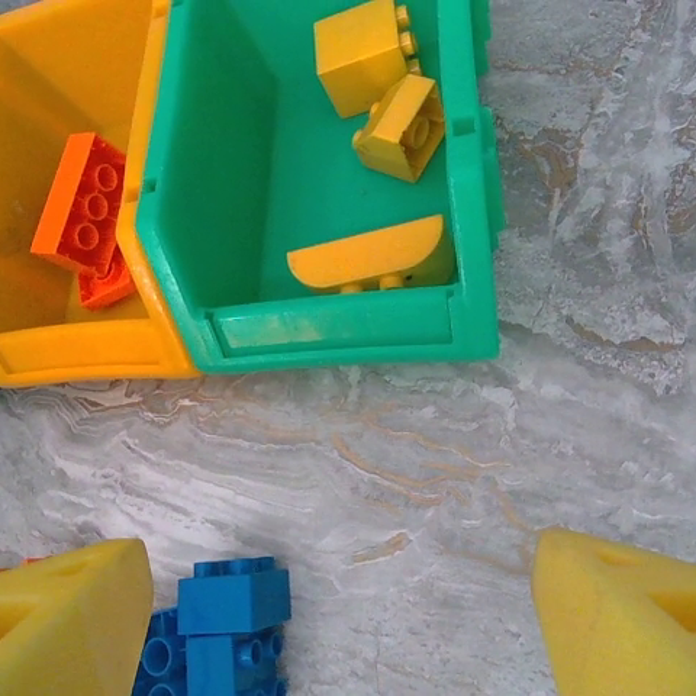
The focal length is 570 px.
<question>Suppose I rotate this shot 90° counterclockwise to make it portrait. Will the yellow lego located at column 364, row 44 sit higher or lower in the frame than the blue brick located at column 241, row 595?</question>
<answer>higher</answer>
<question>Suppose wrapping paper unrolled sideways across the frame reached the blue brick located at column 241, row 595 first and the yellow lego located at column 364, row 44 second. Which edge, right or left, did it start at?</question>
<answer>left</answer>
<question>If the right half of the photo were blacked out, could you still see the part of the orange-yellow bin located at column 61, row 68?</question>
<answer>yes</answer>
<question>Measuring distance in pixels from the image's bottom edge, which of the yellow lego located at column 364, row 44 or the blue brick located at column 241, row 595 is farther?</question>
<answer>the yellow lego</answer>
